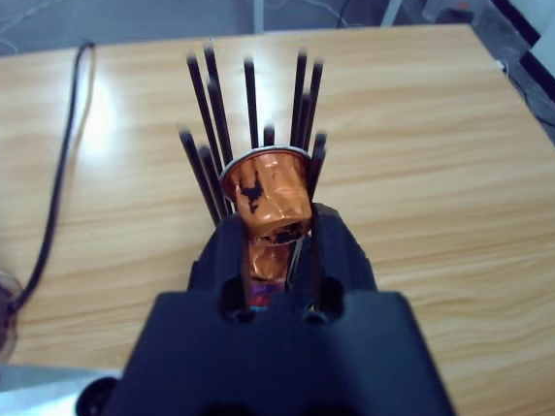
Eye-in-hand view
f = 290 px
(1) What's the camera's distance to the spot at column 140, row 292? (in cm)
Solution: 26.0 centimetres.
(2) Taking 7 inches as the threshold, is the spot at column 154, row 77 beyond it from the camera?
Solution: Yes.
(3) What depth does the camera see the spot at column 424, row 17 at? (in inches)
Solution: 73.9 inches.
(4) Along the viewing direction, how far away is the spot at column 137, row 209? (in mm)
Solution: 300 millimetres.
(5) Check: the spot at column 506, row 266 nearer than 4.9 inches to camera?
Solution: No.
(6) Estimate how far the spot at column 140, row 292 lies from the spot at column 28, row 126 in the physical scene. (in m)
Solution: 0.257 metres.
